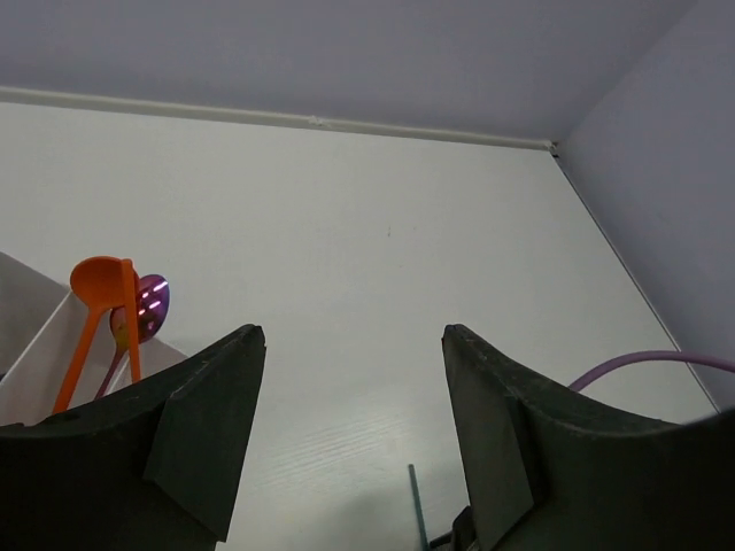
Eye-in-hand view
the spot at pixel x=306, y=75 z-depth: 63.7 cm
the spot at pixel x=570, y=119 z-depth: 90.2 cm
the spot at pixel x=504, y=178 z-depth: 78.7 cm
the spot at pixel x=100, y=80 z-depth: 55.0 cm
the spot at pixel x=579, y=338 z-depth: 64.0 cm
